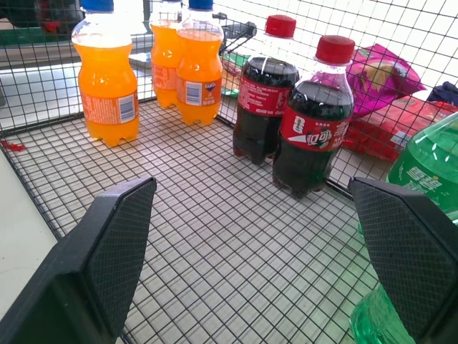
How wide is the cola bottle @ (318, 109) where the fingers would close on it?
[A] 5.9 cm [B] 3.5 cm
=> A
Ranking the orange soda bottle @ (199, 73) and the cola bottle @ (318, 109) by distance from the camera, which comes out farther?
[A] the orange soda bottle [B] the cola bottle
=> A
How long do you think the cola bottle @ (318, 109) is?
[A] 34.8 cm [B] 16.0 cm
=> B
